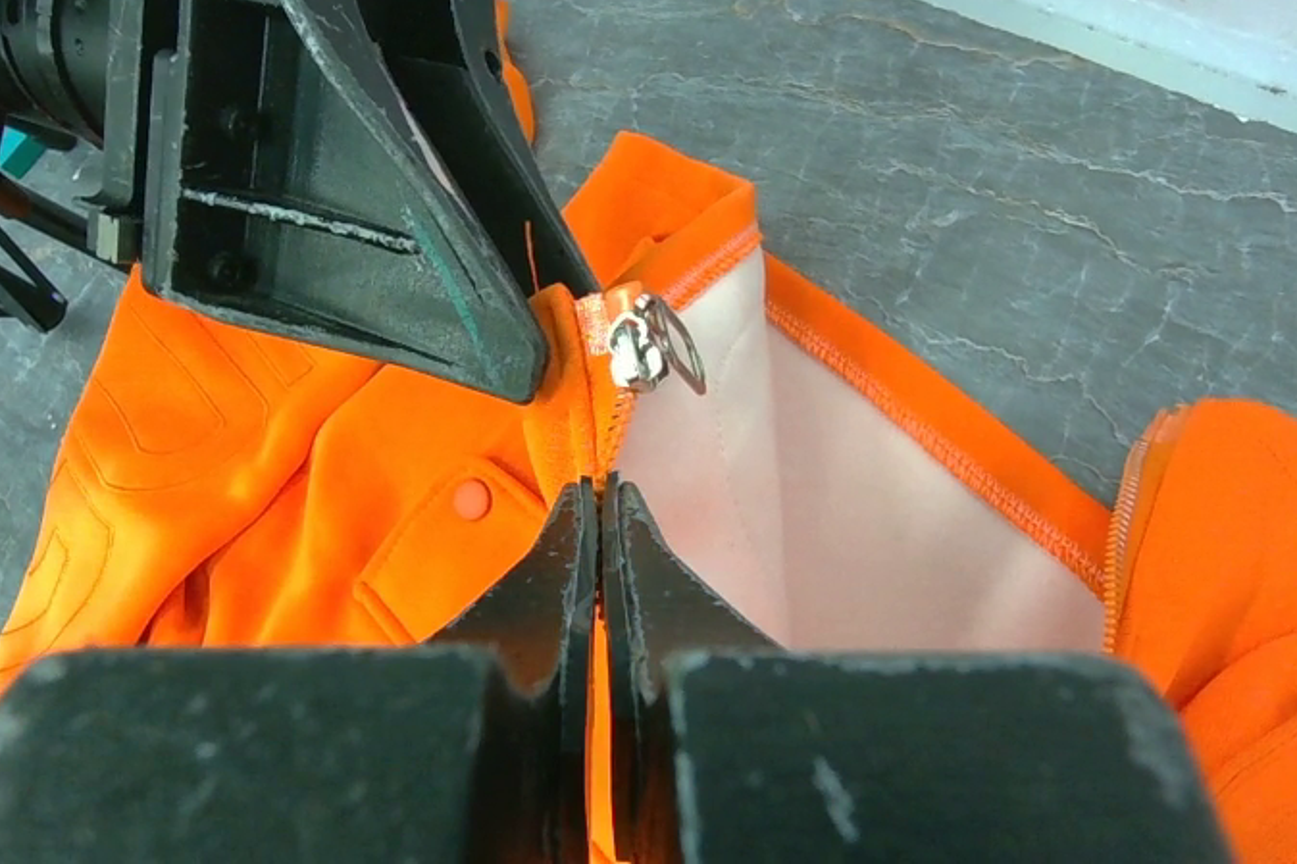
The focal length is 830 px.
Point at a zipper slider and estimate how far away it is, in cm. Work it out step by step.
Position in the image: (653, 345)
Edges: (655, 388), (658, 297)
Span in pixels = √((658 − 655)² + (388 − 297)²) = 91 px
Real span ≈ 1.7 cm
Depth = focal length × real span / span in pixels = 830 × 1.7 / 91 = 15.5 cm
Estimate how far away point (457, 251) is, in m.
0.156
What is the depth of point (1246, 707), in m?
0.204
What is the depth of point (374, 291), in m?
0.167
